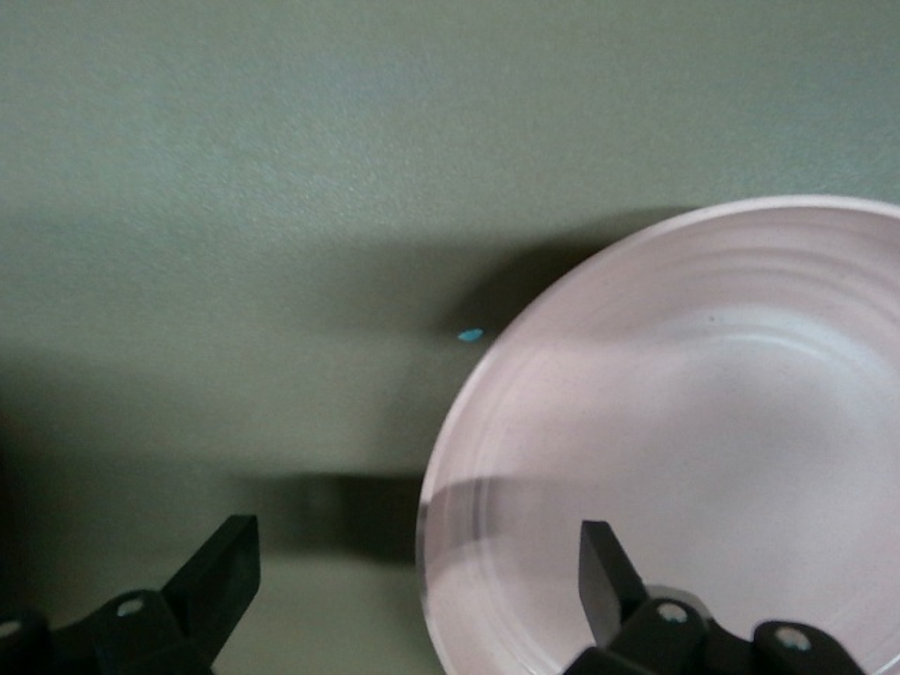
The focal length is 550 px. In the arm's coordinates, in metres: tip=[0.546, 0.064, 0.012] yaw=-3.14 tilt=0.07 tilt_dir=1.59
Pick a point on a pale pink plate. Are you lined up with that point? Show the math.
Pale pink plate: pixel (695, 394)
Where the gripper would land: (420, 543)
Error right in the image ≈ 0.087 m
Error up in the image ≈ 0.042 m
Image right, in the arm's axes = (cos(yaw), sin(yaw)) = (cos(-3.14), sin(-3.14)) = (-1.000, -0.002)
Image up, in the arm's axes = (-sin(yaw), cos(yaw)) = (0.002, -1.000)
Move = error right · image right + error up · image up = 0.087 · (-1.000, -0.002) + 0.042 · (0.002, -1.000) = (-0.087, -0.042) m
New position = tip + move = (0.546, 0.064) + (-0.087, -0.042) = (0.459, 0.022) m
Length of the move = √((-0.087)² + (-0.042)²) = 0.097 m
Lined up (within 0.02 m)? 0.097 ≥ 0.02, so no
